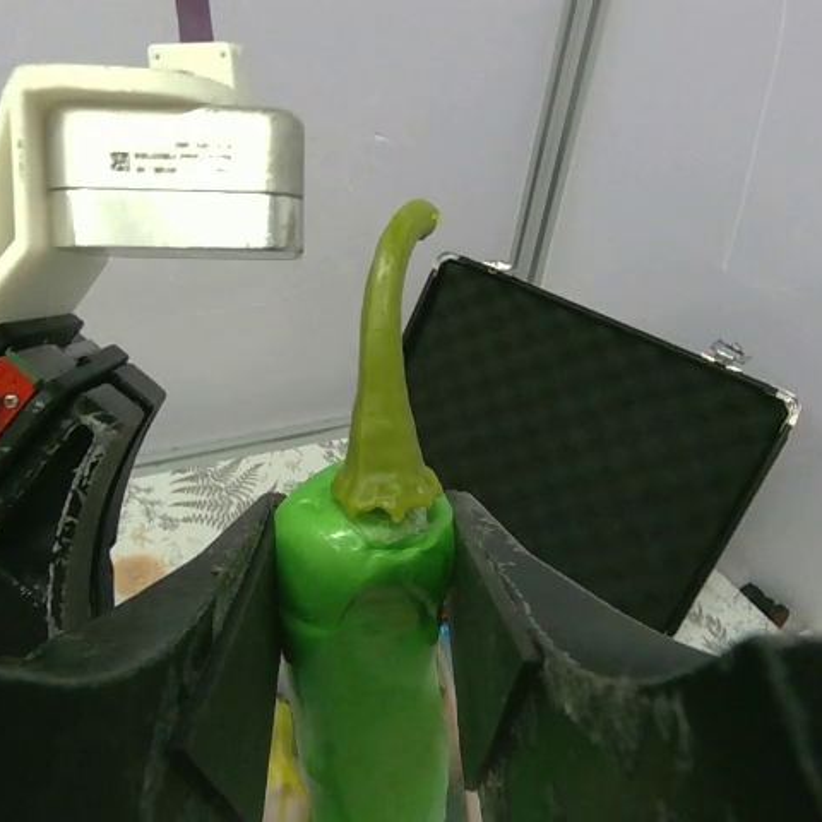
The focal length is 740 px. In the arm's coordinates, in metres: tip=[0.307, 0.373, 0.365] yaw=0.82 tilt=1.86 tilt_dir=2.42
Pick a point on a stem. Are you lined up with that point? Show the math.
Stem: pixel (389, 483)
Going straight down, the gripper lands at: (364, 510)
Offset right in the image ~ 0.002 m
Offset up in the image ~ -0.024 m (measured parallel to the ground, though from here the point appears above the landing spot)
Image right, in the arm's axes = (cos(yaw), sin(yaw)) = (cos(0.82), sin(0.82)) = (0.682, 0.731)
Image up, in the arm's axes = (-sin(yaw), cos(yaw)) = (-0.731, 0.682)
Move = offset right * image right + offset up * image up = 0.002 * (0.682, 0.731) + (-0.024) * (-0.731, 0.682) = (0.019, -0.015) m
New position = tip + move = (0.307, 0.373) + (0.019, -0.015) = (0.326, 0.358) m
Distance to move = sqrt(0.019**2 + (-0.015)**2) = 0.024 m
Lined up (within 0.02 m)? 0.024 >= 0.02, so no
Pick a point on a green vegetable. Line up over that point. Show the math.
Green vegetable: pixel (363, 521)
Going straight down, the gripper lands at: (364, 510)
Offset right in the image ~ -0.002 m
Offset up in the image ~ -0.026 m
Image right, in the arm's axes = (cos(yaw), sin(yaw)) = (cos(0.82), sin(0.82)) = (0.682, 0.731)
Image up, in the arm's axes = (-sin(yaw), cos(yaw)) = (-0.731, 0.682)
Move = offset right * image right + offset up * image up = -0.002 * (0.682, 0.731) + (-0.026) * (-0.731, 0.682) = (0.018, -0.019) m
New position = tip + move = (0.307, 0.373) + (0.018, -0.019) = (0.325, 0.354) m
Distance to move = sqrt(0.018**2 + (-0.019)**2) = 0.026 m
Lined up before the move (within 0.02 m)? 0.026 >= 0.02, so no
